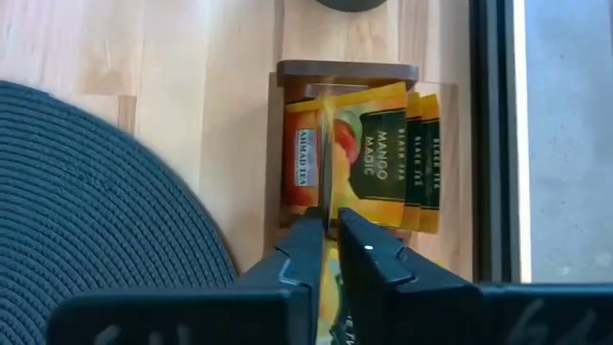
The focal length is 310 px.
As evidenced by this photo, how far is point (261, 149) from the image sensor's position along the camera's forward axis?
208 millimetres

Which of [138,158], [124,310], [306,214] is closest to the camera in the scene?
[124,310]

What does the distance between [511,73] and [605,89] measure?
53.11 inches

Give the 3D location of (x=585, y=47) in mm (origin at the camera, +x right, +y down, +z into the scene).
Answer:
(1035, -457, 1135)

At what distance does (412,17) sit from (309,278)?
22.3 centimetres

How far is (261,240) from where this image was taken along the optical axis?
0.203 meters

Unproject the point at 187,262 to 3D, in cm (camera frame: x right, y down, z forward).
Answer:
(-7.3, 5.7, 19.7)

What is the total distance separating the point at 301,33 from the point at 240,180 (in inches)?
4.34

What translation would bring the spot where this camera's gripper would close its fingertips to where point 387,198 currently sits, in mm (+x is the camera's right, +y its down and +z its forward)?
(26, -7, 25)

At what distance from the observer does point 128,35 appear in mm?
209

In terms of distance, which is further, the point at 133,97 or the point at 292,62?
the point at 133,97

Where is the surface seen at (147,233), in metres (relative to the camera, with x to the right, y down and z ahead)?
(-0.099, 0.039, 0.197)

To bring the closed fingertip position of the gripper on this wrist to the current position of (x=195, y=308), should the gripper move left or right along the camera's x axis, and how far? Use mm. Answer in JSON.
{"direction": "left", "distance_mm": 22}

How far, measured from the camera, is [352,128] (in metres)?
0.138

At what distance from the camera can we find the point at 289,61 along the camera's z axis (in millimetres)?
149

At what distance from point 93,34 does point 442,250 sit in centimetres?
27.5

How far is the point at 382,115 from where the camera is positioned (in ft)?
0.447

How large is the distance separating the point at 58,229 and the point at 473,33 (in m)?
0.310

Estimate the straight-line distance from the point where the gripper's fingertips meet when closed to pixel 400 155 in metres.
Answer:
0.048

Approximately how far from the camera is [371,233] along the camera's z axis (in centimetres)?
8.3

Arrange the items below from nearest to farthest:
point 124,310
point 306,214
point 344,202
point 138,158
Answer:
point 124,310, point 306,214, point 344,202, point 138,158

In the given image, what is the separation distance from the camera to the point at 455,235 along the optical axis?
0.696 feet

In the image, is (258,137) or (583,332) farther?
(258,137)

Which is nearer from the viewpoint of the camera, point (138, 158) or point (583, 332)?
point (583, 332)

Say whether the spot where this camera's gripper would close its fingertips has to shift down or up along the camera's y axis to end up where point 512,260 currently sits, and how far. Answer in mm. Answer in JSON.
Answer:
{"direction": "down", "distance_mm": 37}

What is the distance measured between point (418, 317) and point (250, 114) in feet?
0.588

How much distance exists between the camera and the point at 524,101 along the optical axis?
211 millimetres
